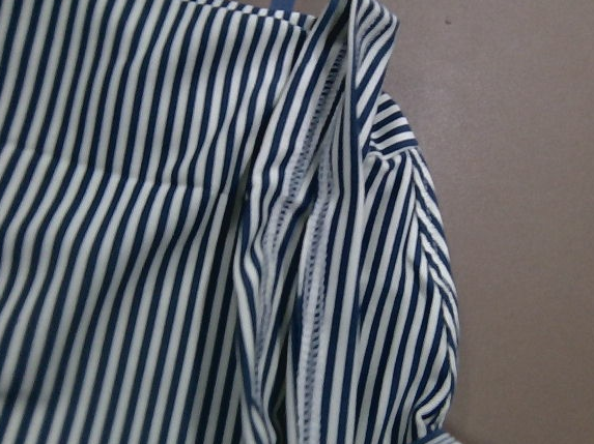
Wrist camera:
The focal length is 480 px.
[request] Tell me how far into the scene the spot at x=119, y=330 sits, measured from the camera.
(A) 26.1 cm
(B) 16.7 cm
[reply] (B)
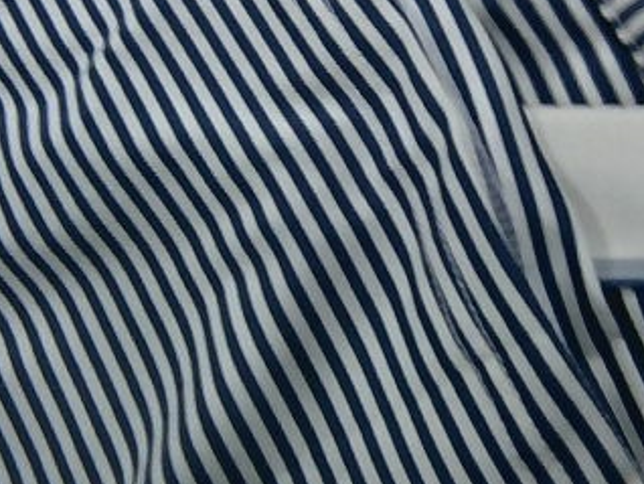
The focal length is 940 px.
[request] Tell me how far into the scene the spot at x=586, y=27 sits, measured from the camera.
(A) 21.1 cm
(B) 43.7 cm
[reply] (A)
